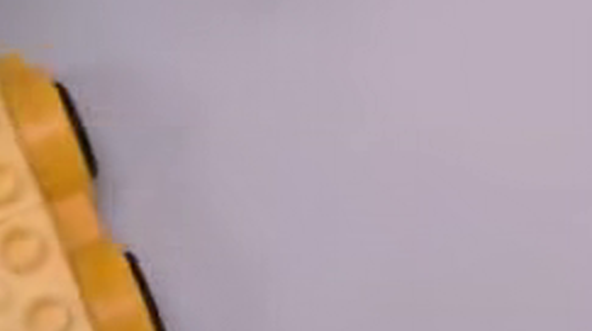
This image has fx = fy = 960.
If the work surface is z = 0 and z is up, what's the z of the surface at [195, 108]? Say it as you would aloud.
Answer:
Zero centimetres.
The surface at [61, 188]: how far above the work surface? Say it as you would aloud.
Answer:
Three centimetres.
